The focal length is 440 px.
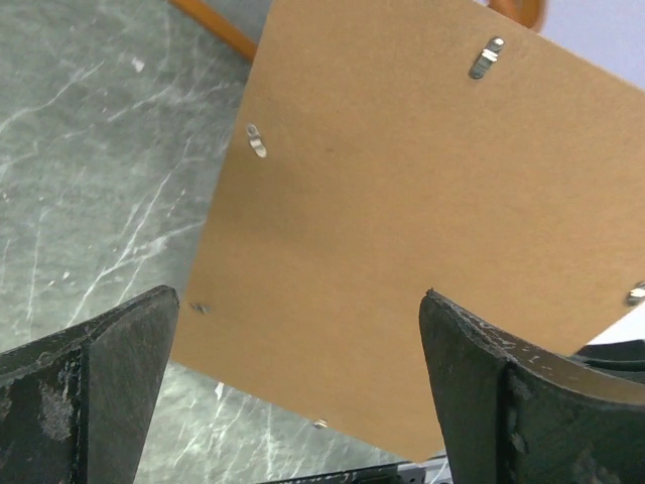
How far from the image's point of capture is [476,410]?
0.318ft

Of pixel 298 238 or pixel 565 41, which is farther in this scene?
pixel 565 41

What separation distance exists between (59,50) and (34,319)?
0.244 meters

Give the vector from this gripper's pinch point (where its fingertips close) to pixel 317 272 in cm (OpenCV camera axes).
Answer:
(0.5, 0.4, 17.2)

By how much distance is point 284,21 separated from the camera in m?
0.221

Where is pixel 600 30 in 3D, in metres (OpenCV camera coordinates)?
(0.415, -0.316, 0.653)

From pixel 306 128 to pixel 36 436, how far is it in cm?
21.2

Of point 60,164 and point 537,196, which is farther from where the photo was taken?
point 60,164

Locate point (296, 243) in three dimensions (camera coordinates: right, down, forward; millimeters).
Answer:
(-18, 1, 308)

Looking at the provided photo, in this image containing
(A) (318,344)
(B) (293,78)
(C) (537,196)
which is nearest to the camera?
(B) (293,78)

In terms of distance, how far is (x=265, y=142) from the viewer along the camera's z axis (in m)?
0.265

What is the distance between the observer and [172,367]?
0.465 m

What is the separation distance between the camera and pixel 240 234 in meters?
0.311

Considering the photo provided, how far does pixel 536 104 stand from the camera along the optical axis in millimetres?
229

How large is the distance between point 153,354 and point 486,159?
0.206 m

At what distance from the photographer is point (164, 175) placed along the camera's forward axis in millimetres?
461

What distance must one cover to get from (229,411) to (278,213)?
32.2 cm

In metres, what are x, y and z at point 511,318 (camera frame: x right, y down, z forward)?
(0.136, 0.055, 0.316)

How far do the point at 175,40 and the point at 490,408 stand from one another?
0.497m

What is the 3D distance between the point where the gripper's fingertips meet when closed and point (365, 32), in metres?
0.145

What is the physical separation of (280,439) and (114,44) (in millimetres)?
501

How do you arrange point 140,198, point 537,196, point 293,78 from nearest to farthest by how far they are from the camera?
point 293,78
point 537,196
point 140,198

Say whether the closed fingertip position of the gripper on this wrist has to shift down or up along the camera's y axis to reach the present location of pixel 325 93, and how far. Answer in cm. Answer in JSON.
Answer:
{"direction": "up", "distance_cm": 10.1}

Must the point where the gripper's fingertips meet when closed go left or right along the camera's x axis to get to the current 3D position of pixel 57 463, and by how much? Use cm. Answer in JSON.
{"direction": "left", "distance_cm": 4.1}

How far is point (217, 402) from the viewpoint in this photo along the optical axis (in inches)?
19.82

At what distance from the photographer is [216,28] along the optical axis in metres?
0.494

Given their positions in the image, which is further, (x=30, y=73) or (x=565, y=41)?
(x=565, y=41)
